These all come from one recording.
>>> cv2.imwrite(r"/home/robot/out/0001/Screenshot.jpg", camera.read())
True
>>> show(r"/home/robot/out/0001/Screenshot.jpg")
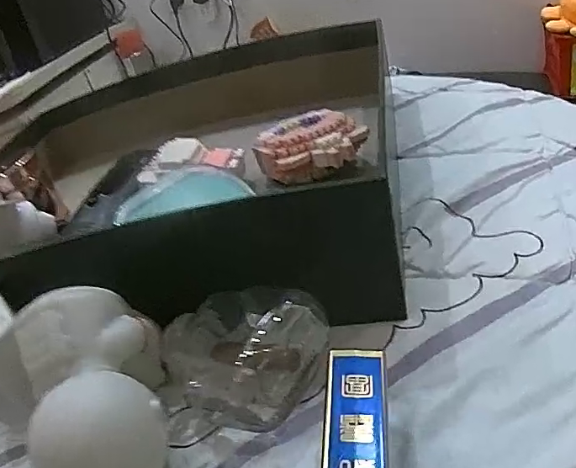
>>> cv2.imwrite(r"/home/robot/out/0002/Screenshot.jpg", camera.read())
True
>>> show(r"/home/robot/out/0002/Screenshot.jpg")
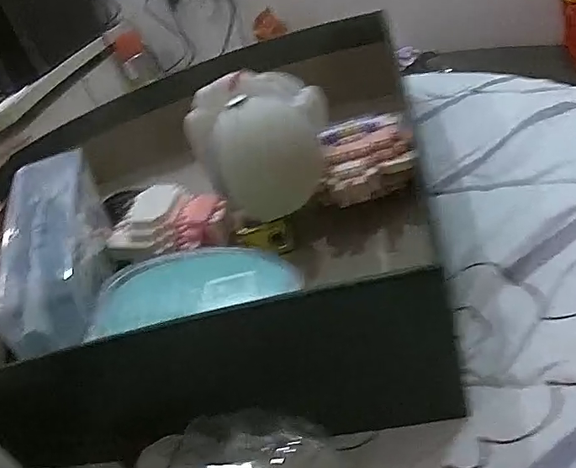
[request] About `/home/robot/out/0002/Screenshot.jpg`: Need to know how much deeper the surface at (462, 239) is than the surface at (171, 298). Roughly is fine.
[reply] 26 millimetres.
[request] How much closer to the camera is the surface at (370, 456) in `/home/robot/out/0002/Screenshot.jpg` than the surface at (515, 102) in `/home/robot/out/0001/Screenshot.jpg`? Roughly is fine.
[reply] 171 millimetres.
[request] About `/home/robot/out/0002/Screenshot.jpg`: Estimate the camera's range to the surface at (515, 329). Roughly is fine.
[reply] 147 millimetres.
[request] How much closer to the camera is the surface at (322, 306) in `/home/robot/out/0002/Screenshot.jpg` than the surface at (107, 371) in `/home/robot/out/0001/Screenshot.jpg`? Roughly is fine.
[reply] 33 millimetres.
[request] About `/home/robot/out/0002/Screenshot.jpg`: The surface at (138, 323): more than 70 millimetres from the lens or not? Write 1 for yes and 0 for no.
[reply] 1
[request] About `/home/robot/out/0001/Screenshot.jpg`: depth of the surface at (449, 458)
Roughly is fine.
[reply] 125 millimetres.
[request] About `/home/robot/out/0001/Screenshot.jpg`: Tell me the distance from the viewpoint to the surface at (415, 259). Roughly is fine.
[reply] 201 millimetres.
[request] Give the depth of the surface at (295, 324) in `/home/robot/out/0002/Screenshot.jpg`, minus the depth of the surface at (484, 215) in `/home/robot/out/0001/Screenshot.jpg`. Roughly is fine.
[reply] -99 millimetres.
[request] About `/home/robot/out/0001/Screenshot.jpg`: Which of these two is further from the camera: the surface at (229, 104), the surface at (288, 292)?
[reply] The surface at (229, 104).
